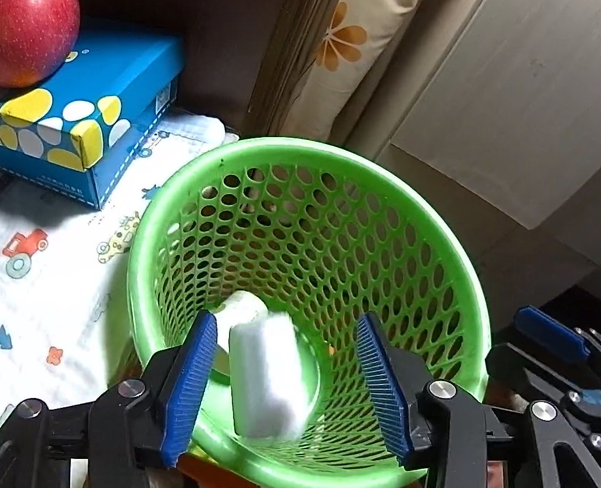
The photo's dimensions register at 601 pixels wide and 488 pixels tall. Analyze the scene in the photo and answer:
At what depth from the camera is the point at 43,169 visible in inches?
8.54

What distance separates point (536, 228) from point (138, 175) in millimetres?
714

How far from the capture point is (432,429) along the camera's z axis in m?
0.067

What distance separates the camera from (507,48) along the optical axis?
0.393 metres

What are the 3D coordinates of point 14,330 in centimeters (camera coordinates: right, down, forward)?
(-18.9, 6.1, 17.7)

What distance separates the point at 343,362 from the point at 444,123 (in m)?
0.394

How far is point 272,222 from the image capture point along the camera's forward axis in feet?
1.149

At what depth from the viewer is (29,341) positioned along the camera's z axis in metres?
0.179

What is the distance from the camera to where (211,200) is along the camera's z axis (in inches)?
10.74

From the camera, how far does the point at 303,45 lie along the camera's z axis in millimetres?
323

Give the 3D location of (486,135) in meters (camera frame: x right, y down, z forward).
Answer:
(0.305, -0.173, 0.510)

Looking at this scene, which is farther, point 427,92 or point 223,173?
point 427,92

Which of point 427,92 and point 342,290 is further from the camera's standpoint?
point 427,92

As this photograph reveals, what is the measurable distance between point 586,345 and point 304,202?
0.269 metres

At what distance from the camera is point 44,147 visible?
0.609 feet

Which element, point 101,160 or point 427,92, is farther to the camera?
point 427,92

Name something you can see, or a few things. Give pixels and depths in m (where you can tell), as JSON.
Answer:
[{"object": "green basket", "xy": [454, 260], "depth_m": 0.292}, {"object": "flowered pillow", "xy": [377, 5], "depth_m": 0.467}, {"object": "blue box", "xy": [110, 97], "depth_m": 0.201}, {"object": "pale cabinet", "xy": [546, 45], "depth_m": 0.364}, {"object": "white wad", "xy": [264, 380]}]

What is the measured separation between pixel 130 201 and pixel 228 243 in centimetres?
11.0
